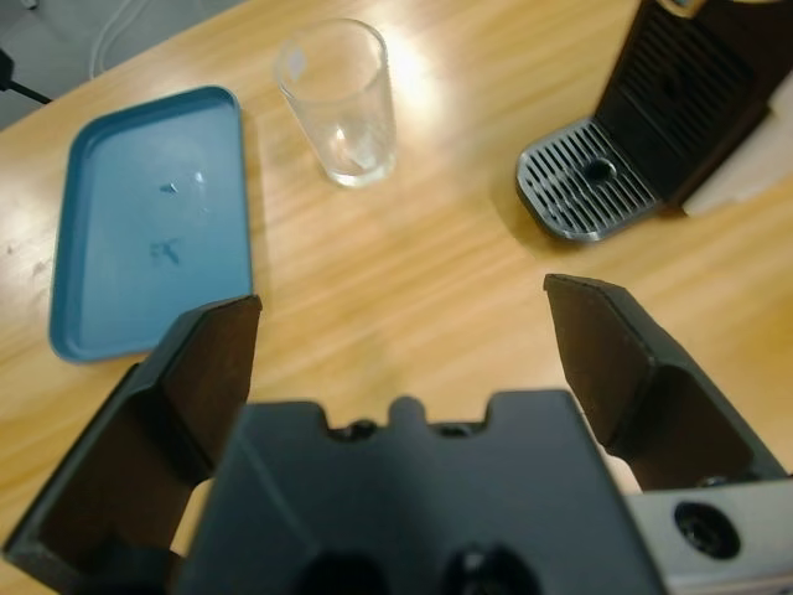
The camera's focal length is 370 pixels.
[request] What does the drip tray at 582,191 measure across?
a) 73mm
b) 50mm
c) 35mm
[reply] a
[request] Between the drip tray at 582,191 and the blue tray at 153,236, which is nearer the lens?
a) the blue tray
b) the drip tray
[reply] b
